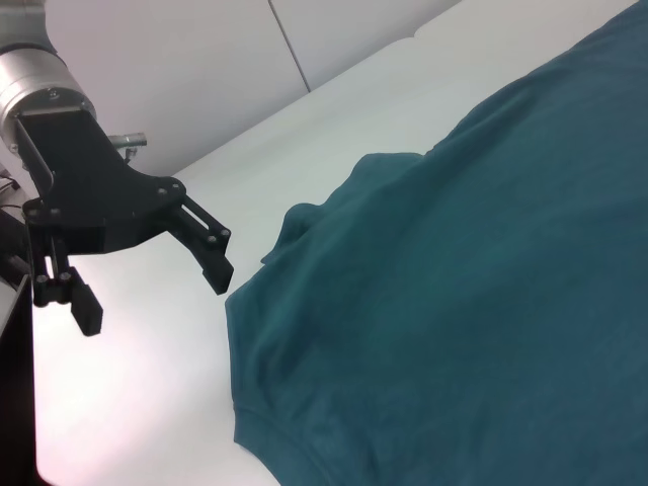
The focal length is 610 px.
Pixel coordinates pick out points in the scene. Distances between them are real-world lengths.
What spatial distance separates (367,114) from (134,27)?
30.9cm

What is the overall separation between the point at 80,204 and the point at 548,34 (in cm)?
55.1

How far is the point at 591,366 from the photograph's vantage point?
13.38 inches

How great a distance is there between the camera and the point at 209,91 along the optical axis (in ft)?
2.731

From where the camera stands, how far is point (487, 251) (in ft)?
1.459

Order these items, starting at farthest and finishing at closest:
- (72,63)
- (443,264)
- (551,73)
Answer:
(72,63)
(551,73)
(443,264)

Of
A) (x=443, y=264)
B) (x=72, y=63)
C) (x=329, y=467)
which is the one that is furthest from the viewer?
(x=72, y=63)

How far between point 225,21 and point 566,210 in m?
0.540

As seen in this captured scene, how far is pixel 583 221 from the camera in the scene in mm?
429

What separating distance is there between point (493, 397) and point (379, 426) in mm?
69

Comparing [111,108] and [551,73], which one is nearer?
[551,73]

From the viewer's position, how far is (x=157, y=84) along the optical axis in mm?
802

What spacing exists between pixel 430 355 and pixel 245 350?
14.0 cm

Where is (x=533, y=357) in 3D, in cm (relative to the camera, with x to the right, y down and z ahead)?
(11.8, 6.5, 36.0)

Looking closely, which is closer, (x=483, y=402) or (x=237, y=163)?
(x=483, y=402)

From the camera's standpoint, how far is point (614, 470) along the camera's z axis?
29.2 cm

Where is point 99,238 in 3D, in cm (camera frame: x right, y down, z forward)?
(-12.5, -0.4, 33.5)

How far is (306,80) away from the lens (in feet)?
2.886

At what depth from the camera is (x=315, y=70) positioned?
87.7cm

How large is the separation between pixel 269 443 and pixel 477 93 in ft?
1.392

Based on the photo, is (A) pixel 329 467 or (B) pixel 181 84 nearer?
(A) pixel 329 467

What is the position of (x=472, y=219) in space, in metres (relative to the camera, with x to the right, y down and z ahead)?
(0.110, -0.021, 0.476)

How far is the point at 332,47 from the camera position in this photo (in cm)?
87.3
